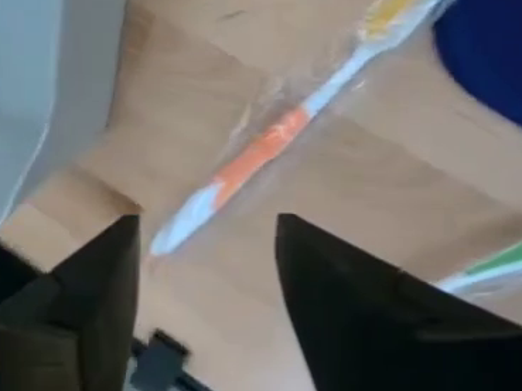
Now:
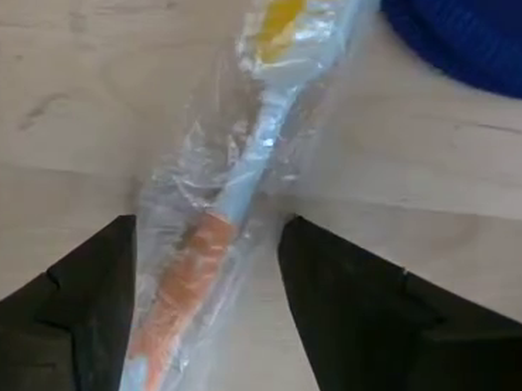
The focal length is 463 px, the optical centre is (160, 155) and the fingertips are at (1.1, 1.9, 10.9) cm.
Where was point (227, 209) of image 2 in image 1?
[308, 107]
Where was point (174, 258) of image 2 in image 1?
[267, 127]
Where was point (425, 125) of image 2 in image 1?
[430, 102]
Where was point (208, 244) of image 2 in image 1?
[291, 123]
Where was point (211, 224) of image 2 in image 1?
[296, 113]
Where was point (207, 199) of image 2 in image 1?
[298, 97]
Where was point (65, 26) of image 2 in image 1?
out of view
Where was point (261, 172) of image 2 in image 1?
[332, 92]
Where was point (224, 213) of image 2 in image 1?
[305, 109]
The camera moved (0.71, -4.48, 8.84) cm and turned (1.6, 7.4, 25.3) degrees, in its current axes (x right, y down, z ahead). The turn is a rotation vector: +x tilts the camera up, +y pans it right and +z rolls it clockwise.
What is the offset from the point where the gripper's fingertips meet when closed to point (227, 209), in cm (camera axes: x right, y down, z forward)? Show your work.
Same point in image 1: (308, 107)
Lens distortion: small
With the camera's turn undone = (308, 107) rotated by (-1.6, -7.4, -25.3) degrees = (215, 77)
Disparity in y = 77 - 209 = -132 px
Pixels from centre = 77 - 155 = -78 px
Depth = (focal length · move down - pixels from centre · move ahead) / disparity = (463 · (-4.48) - (-78) · 8.84) / (-132) = (-2074.24 - (-689.52)) / (-132) = -1384.72 / (-132) = 10.5 cm
Right of the camera = (x - centre x) · depth / focal length = (227 - 160) · 10.5 / 463 = 1.5 cm
Down from the camera = (y - centre y) · depth / focal length = (209 - 155) · 10.5 / 463 = 1.2 cm
From the fingertips = (right, down, depth) - fingertips = (1.5, 1.2, 10.5) - (1.1, 1.9, 10.9) = (0.4, -0.7, -0.4) cm
If I closed now, would that point be between the fingertips? yes
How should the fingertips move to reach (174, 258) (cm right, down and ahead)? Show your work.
Same point in image 1: (267, 127)
Lens distortion: small
With the camera's turn undone = (267, 127) rotated by (-1.6, -7.4, -25.3) degrees = (188, 111)
Disparity in y = 111 - 258 = -147 px
Pixels from centre = 111 - 155 = -44 px
Depth = (focal length · move down - pixels from centre · move ahead) / disparity = (463 · (-4.48) - (-44) · 8.84) / (-147) = (-2074.24 - (-388.96)) / (-147) = -1685.28 / (-147) = 11.5 cm
Right of the camera = (x - centre x) · depth / focal length = (174 - 160) · 11.5 / 463 = 0.3 cm
Down from the camera = (y - centre y) · depth / focal length = (258 - 155) · 11.5 / 463 = 2.6 cm
From the fingertips = (right, down, depth) - fingertips = (0.3, 2.6, 11.5) - (1.1, 1.9, 10.9) = (-0.8, 0.7, 0.6) cm
If I closed now, would that point be between the fingertips? yes
